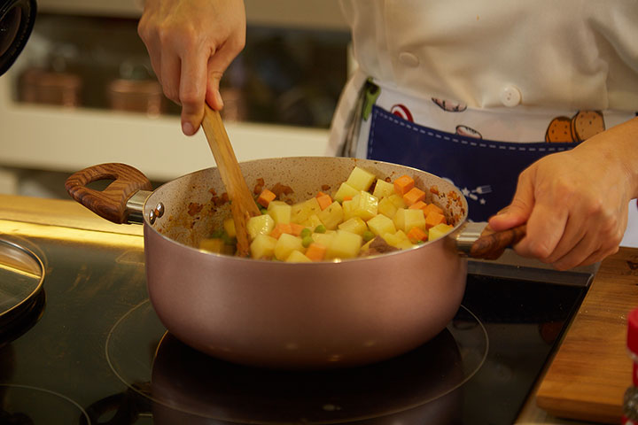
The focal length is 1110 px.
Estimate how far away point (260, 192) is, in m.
0.99
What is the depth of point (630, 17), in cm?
101.5
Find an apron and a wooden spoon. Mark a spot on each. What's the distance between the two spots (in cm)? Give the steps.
Apron: at (463, 141), depth ≈ 111.2 cm
Wooden spoon: at (230, 177), depth ≈ 91.2 cm
Difference in the image plane ≈ 22.2 cm
Depth difference = 111.2 − 91.2 = 20.0 cm
Distance = √(difference in the image plane² + depth difference²) = √(22.2² + 20.0²) = 29.9 cm
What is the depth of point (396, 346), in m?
0.80
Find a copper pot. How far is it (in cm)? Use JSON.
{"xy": [276, 288], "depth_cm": 75.7}
